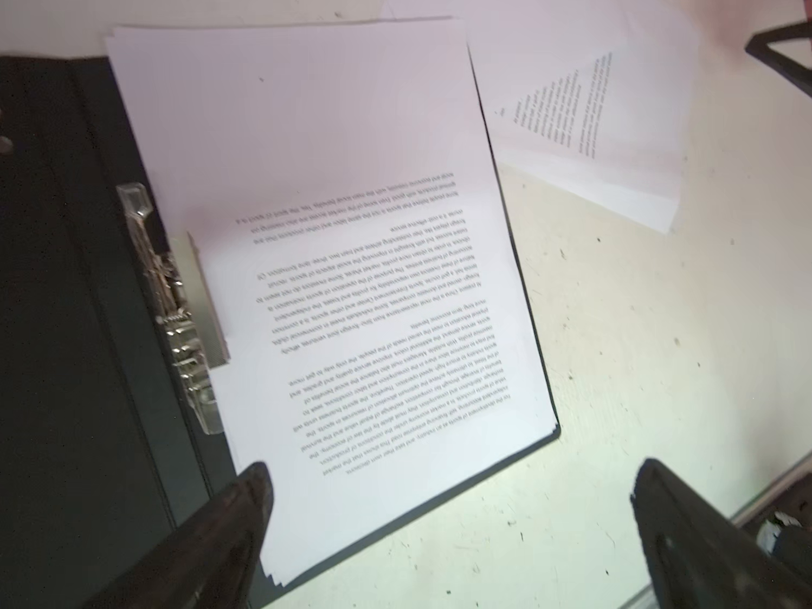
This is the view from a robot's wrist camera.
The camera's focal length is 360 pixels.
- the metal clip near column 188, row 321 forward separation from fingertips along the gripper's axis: 114 mm
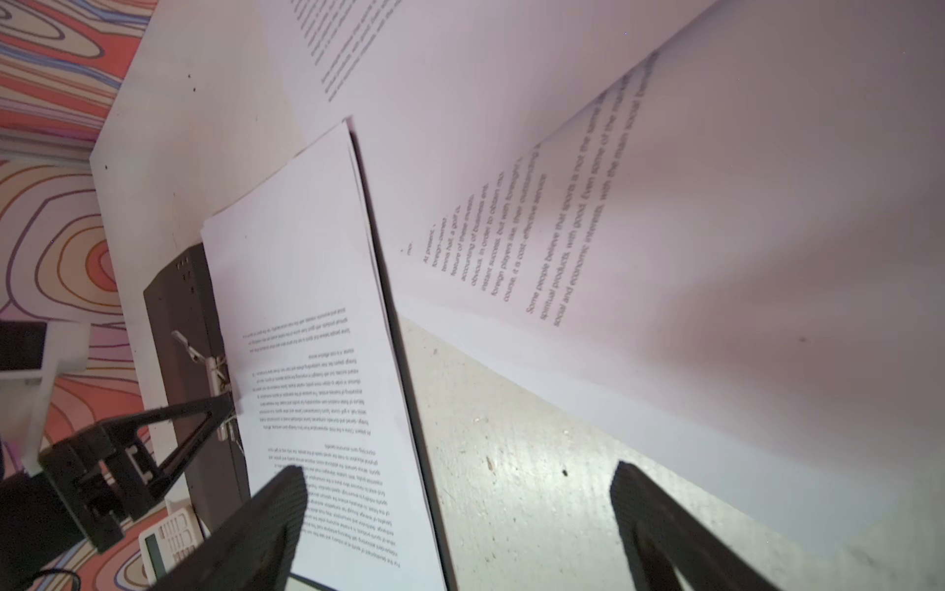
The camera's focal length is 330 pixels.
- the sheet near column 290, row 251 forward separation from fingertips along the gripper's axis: 177 mm
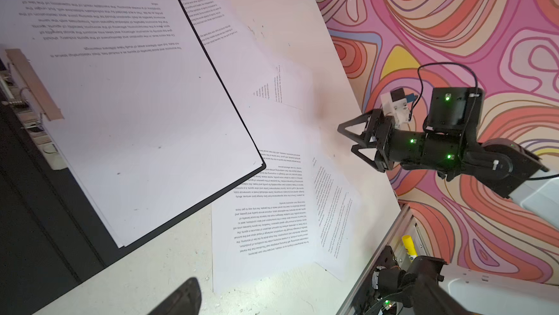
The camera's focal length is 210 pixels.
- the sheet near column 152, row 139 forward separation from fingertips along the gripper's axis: 204 mm
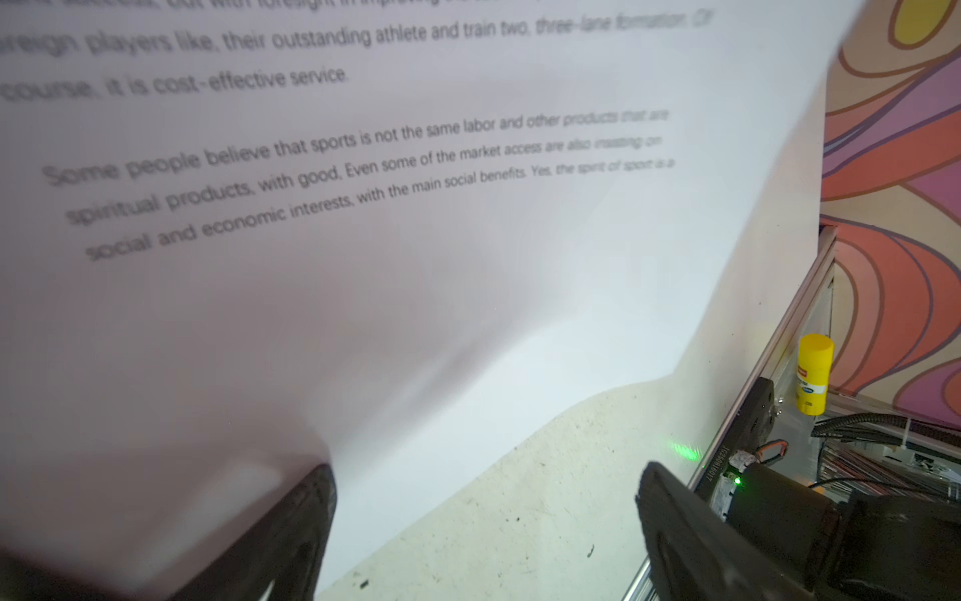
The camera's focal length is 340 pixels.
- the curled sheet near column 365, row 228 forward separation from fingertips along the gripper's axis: 27 mm
